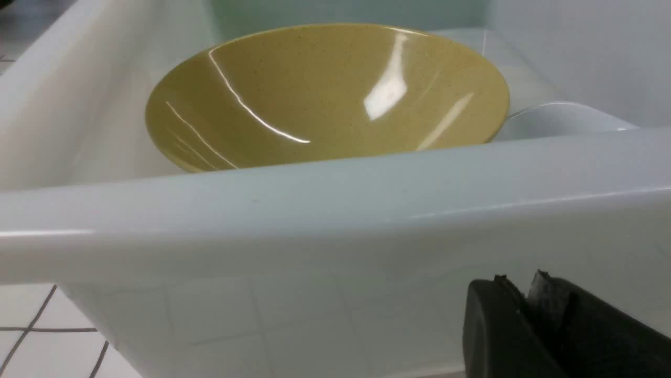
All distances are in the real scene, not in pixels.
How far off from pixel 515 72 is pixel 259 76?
295 millimetres

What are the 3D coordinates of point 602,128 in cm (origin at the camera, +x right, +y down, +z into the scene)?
(20.0, -5.0, 35.9)

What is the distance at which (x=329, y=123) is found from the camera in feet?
1.273

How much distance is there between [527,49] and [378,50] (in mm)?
214

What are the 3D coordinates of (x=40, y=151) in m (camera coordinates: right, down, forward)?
(-0.114, -0.017, 0.183)

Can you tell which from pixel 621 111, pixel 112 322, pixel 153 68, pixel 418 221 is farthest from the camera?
pixel 621 111

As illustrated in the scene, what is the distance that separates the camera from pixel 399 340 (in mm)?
193

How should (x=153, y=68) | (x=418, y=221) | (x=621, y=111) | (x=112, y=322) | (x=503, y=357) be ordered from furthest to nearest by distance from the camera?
(x=621, y=111) → (x=153, y=68) → (x=112, y=322) → (x=418, y=221) → (x=503, y=357)

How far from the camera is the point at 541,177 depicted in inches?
5.14

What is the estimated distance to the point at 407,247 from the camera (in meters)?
0.126

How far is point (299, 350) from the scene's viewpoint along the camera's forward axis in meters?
0.190

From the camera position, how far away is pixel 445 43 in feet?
1.226

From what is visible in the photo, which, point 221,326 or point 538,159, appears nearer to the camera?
point 538,159

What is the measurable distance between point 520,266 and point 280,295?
0.258 feet

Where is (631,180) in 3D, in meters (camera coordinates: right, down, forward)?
(0.079, -0.004, 0.128)

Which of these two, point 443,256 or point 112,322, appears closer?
point 443,256

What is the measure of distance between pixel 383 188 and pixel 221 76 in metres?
0.256

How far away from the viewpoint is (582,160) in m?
0.136

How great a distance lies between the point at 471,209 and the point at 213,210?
0.223 ft

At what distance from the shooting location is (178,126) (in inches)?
11.91

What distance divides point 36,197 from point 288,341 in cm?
10.0

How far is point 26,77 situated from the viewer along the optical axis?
195 millimetres

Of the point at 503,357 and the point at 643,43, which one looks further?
the point at 643,43
